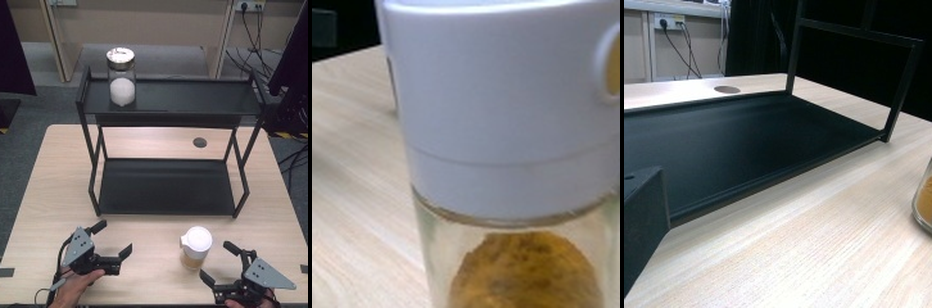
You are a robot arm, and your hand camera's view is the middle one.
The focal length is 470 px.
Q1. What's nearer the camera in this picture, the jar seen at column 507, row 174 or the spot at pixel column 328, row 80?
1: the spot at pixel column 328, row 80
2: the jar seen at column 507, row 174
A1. 2

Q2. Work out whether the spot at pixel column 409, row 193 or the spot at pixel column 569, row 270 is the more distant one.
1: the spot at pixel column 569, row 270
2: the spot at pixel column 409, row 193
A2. 2

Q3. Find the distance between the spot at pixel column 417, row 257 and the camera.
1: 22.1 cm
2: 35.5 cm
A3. 1

